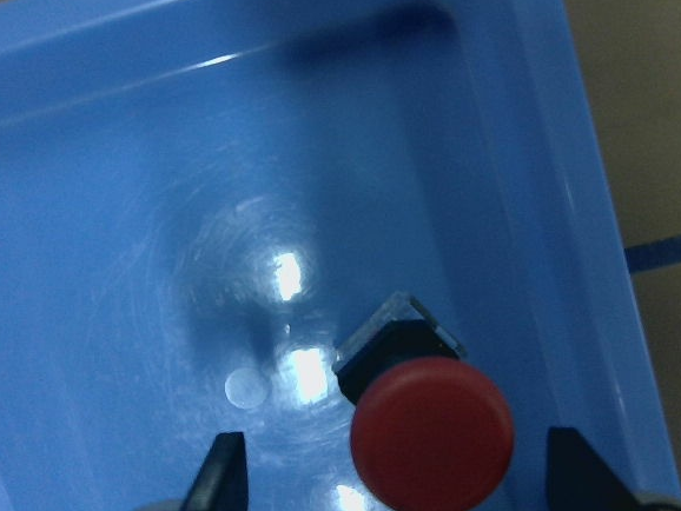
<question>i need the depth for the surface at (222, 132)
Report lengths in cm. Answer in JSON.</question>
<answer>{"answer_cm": 18.9}</answer>
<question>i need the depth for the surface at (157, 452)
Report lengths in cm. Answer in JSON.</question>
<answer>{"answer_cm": 20.9}</answer>
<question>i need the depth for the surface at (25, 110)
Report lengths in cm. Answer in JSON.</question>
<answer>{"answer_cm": 18.3}</answer>
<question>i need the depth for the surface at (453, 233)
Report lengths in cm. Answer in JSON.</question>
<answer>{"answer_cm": 19.5}</answer>
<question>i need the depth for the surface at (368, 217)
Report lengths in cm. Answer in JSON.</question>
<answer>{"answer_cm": 19.4}</answer>
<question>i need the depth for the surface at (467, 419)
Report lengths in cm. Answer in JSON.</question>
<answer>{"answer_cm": 12.3}</answer>
